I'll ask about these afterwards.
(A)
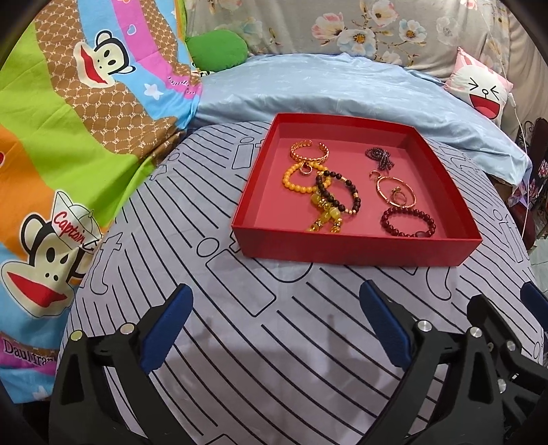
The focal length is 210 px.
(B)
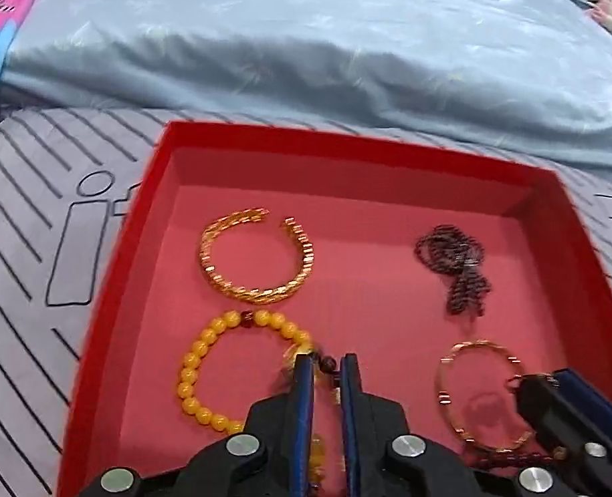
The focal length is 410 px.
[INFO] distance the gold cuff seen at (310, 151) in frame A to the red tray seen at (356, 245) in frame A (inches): 8.0
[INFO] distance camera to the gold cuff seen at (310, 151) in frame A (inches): 12.4
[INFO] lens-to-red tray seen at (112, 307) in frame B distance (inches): 6.0
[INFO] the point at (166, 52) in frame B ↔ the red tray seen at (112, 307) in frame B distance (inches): 10.4
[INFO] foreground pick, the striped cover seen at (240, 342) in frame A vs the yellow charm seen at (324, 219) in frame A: striped cover
